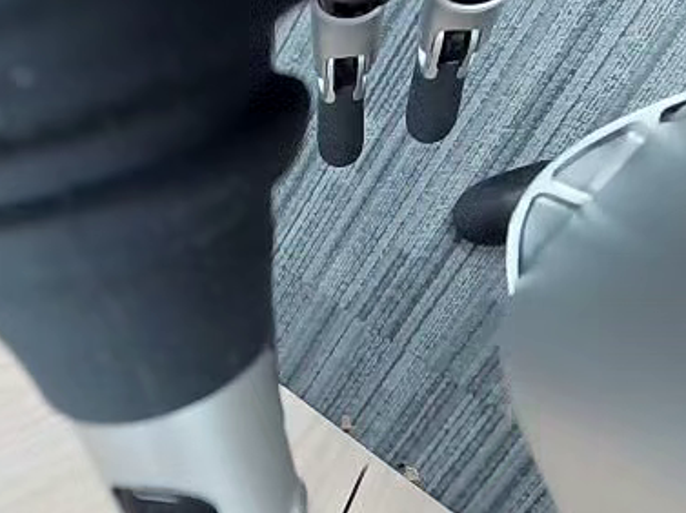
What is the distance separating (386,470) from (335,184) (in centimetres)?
32.2

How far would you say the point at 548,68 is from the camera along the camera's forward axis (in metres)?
0.602

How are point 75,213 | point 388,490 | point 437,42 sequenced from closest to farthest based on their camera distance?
point 75,213 < point 437,42 < point 388,490

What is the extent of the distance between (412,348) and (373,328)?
4.5cm

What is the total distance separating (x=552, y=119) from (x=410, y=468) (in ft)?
1.283

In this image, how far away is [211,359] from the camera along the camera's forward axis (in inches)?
2.41

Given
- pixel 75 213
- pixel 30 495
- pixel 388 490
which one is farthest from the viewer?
pixel 388 490

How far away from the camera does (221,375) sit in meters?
0.063

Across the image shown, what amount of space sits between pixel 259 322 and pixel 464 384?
1.908 feet

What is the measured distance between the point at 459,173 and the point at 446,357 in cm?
19.5

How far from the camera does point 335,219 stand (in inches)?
24.89

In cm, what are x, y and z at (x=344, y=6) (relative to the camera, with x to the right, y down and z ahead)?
(0.0, -6.4, 14.8)

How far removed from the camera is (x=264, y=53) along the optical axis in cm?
5.7

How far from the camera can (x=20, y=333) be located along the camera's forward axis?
56 millimetres

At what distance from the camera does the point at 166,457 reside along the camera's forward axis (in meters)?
0.063

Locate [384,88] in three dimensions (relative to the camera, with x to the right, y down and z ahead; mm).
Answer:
(41, -180, 621)

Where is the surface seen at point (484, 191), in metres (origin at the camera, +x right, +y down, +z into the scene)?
(0.140, -0.065, 0.608)

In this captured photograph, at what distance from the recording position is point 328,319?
637mm

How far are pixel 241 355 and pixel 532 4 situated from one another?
2.058 feet

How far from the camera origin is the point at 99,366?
5.9 centimetres

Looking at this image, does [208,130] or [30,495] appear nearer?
[208,130]

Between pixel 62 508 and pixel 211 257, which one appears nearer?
pixel 211 257
